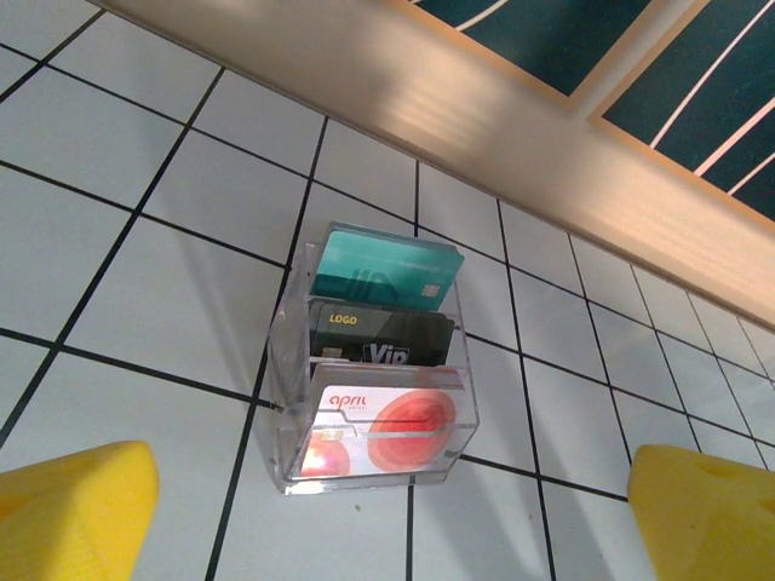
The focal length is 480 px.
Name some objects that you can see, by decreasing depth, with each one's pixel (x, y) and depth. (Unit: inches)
teal card: [360, 264]; 10.5 in
black vip card: [338, 329]; 9.9 in
clear acrylic card holder: [336, 424]; 9.1 in

